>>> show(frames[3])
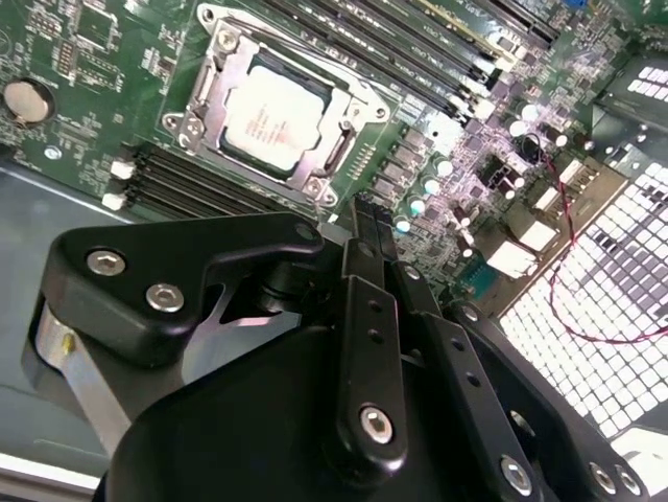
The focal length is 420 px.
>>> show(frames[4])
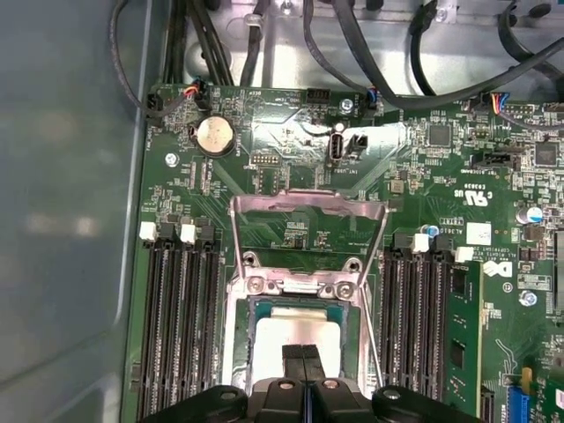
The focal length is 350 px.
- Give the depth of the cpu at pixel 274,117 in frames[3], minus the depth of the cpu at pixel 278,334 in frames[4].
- 3.2cm.
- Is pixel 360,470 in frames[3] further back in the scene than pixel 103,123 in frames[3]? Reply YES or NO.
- NO.
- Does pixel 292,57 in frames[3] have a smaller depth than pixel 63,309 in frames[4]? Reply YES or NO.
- NO.
